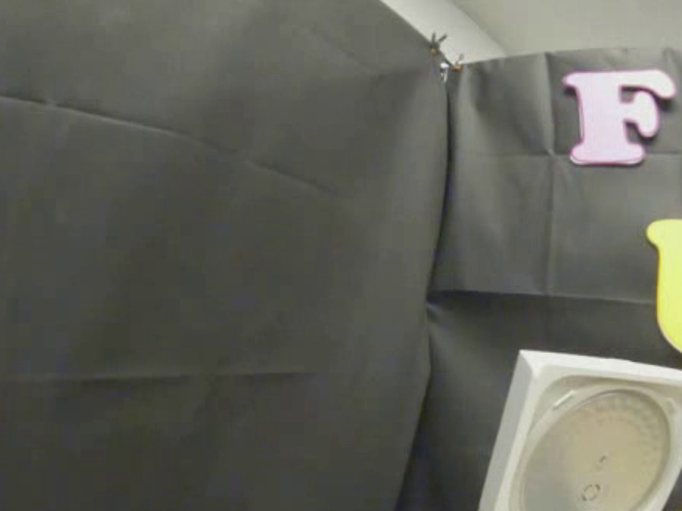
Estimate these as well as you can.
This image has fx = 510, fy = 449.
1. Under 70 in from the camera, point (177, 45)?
Yes.
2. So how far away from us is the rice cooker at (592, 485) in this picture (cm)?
The rice cooker at (592, 485) sits about 43 cm away.
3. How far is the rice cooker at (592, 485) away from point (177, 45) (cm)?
They're about 92 cm apart.
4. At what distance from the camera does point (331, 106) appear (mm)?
About 1018 mm.
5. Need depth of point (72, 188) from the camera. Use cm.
58 cm or so.
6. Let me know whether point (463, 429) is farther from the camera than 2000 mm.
No.
